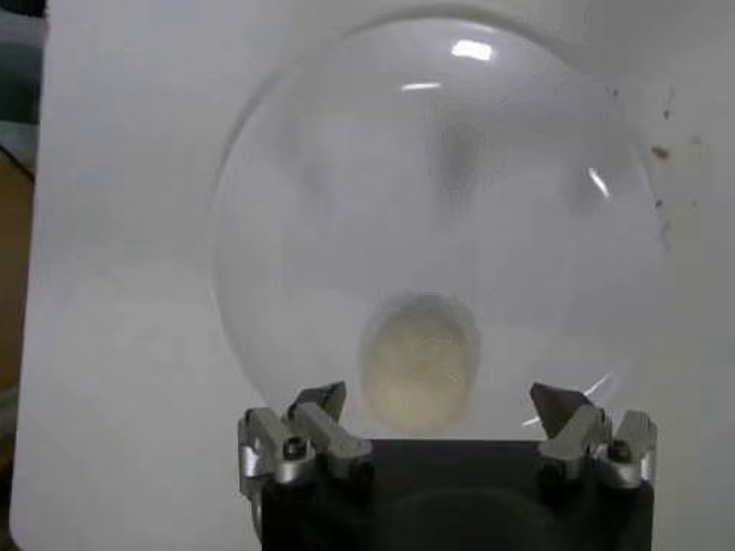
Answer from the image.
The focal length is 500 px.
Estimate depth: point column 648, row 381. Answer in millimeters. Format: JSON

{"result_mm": 389}

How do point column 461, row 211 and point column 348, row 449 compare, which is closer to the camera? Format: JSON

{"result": "point column 348, row 449"}

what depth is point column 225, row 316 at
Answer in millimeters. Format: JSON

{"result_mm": 358}

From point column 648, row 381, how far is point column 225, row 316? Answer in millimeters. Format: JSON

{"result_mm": 339}

